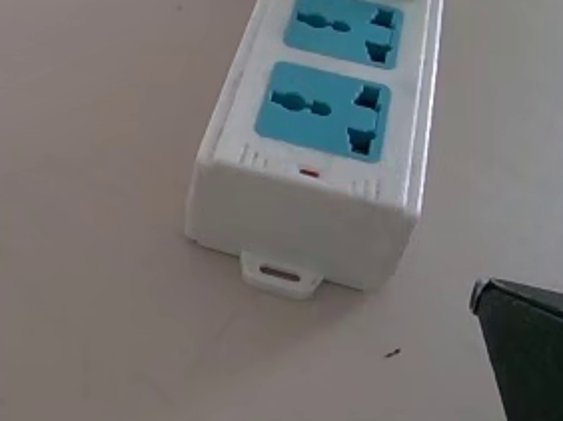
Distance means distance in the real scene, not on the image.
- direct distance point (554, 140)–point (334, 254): 11.2 centimetres
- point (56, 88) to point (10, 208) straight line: 5.5 centimetres
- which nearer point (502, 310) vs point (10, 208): point (502, 310)
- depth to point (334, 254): 21.5 centimetres
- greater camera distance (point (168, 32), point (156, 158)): point (168, 32)
